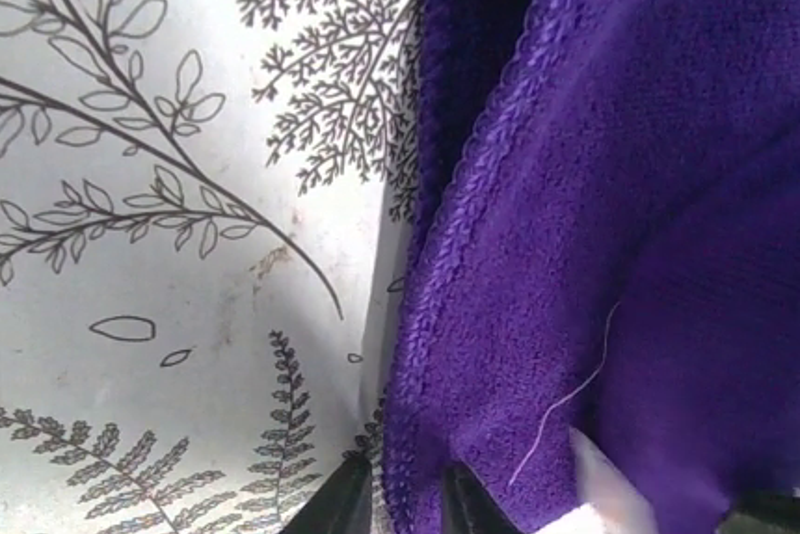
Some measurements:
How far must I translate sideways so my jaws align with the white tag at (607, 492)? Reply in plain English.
About 4.7cm to the right, I think.
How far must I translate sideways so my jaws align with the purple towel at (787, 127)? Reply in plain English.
About 7.3cm to the right, I think.
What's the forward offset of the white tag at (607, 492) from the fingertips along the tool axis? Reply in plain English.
About 1.8cm, forward only.
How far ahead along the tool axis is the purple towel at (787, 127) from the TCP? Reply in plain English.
5.1cm along the approach axis.
